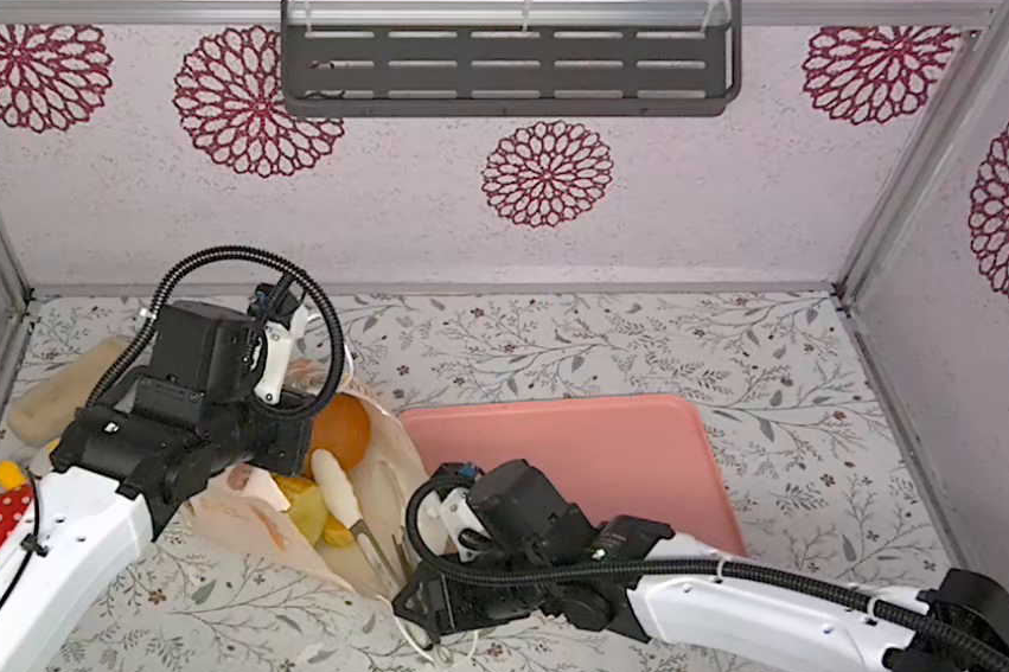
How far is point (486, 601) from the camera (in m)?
0.739
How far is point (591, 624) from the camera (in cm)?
62.9
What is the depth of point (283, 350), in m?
0.720
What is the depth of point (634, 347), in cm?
118.4
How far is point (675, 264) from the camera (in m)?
1.272
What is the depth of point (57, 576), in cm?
48.5
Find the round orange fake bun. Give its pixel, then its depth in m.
(340, 427), 0.932 m
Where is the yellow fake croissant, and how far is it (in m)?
(302, 501), 0.881 m
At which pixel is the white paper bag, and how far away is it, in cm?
(395, 478), 95.9 cm
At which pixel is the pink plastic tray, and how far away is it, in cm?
(659, 465), 105.9 cm
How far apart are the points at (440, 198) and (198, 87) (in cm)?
33.9
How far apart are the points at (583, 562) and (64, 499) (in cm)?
36.1
